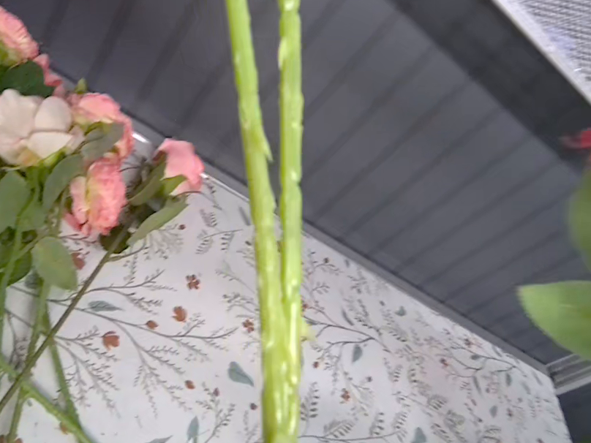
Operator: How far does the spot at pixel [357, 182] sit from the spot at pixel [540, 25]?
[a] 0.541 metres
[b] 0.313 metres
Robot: b
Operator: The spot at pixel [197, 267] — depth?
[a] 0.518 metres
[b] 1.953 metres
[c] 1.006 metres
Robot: a
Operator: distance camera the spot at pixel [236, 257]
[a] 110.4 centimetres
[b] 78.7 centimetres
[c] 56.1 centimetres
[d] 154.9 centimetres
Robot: c
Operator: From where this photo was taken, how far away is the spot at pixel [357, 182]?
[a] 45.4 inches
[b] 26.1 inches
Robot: b
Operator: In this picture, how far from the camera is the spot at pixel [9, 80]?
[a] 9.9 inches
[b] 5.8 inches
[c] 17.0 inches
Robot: c
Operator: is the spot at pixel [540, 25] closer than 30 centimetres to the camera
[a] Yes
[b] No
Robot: b
